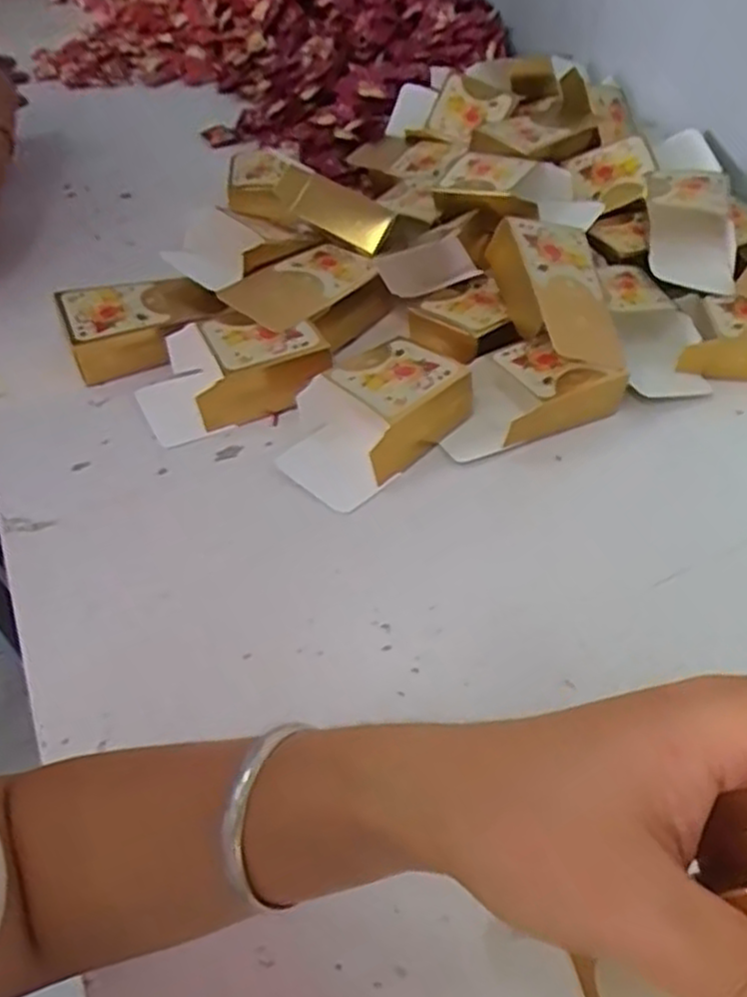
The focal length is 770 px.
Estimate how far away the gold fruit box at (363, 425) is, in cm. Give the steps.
Edges: (297, 485), (452, 359)
True size ~ 14.3 cm
Size in pixels = sqrt((452 - 297)**2 + (485 - 359)**2) = 200 px
Distance from the camera = focal length * true size / size in pixels = 770 * 14.3 / 200 = 55.1 cm
